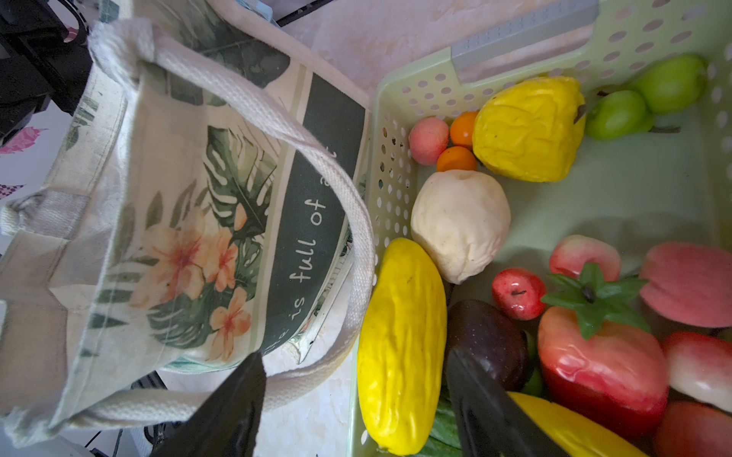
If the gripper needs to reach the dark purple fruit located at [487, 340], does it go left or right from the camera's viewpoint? right
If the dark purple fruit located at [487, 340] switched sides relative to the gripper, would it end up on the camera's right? no
